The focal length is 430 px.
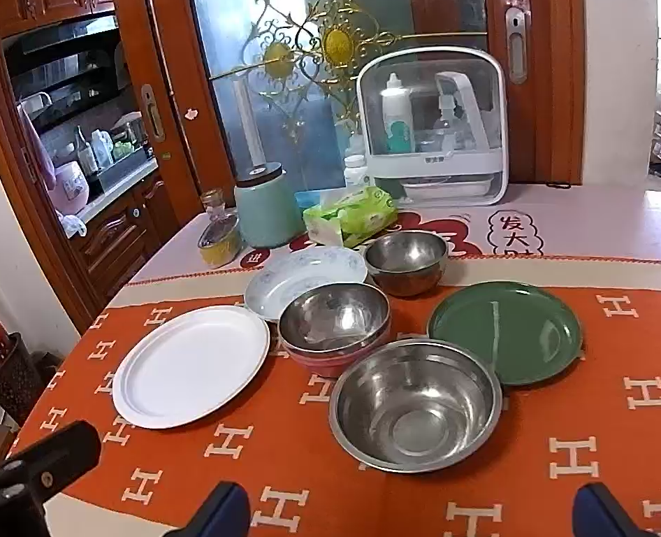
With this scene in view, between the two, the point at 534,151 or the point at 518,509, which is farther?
the point at 534,151

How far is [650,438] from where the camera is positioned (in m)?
0.290

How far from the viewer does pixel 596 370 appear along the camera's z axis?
0.378 meters

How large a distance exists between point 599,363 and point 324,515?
32.6 cm

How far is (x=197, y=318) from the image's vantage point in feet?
1.993

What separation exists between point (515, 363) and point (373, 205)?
394 mm

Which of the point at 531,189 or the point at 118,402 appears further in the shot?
the point at 531,189

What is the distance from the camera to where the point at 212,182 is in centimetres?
103.2

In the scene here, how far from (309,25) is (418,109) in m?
0.315

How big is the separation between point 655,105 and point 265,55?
32.24 inches

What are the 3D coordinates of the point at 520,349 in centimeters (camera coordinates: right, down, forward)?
(20.4, 8.4, 42.3)

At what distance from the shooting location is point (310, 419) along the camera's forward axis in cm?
41.7

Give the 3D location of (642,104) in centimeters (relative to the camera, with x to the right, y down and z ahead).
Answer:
(59.8, -38.3, 66.2)

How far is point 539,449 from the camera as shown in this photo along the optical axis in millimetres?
320

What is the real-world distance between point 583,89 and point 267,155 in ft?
2.296

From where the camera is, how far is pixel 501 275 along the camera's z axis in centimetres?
55.6

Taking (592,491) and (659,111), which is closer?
(592,491)

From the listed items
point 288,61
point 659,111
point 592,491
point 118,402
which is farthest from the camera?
point 659,111

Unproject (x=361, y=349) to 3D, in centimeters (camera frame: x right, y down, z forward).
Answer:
(3.0, 7.8, 40.7)

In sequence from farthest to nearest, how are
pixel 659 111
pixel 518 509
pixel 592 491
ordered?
pixel 659 111, pixel 518 509, pixel 592 491

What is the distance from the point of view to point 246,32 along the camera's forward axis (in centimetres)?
84.0

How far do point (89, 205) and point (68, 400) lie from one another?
50.21 inches

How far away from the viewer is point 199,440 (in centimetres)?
42.8
